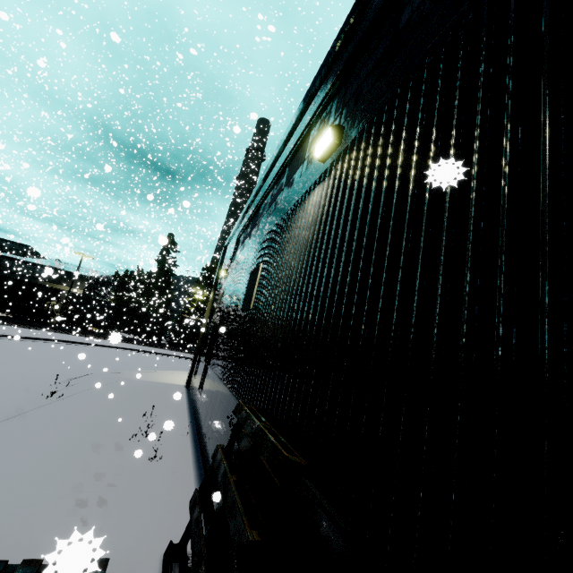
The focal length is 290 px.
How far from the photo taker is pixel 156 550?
357 centimetres

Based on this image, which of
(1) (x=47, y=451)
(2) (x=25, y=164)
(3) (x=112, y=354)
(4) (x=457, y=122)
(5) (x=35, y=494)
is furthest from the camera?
(3) (x=112, y=354)

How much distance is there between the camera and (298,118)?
644 cm

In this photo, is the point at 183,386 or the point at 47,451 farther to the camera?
the point at 183,386

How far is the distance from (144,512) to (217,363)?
13.5 feet

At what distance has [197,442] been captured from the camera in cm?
743

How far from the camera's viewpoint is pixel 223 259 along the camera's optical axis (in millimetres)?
15844

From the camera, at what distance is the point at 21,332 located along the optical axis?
22.0m

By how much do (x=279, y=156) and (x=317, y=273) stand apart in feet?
18.7

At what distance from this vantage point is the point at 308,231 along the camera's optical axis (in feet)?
12.9

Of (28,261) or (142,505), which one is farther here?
(28,261)

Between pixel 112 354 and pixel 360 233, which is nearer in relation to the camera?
pixel 360 233

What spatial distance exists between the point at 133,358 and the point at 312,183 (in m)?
24.0

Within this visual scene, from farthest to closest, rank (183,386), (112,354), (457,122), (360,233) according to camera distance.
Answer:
(112,354)
(183,386)
(360,233)
(457,122)

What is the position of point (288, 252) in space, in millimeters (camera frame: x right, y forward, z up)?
(35, 4535, 546)

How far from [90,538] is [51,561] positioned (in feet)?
0.32

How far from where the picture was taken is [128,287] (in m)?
46.8

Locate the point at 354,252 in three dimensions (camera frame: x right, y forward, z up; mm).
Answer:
(612, 2592, 312)

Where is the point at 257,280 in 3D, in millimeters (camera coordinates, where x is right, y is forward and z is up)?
(-613, 6031, 123)

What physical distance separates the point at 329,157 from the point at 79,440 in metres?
7.43

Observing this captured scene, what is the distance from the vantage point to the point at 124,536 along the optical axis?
3.68m

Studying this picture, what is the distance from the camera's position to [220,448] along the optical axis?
3.75 meters

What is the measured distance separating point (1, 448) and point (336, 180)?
7.30 meters
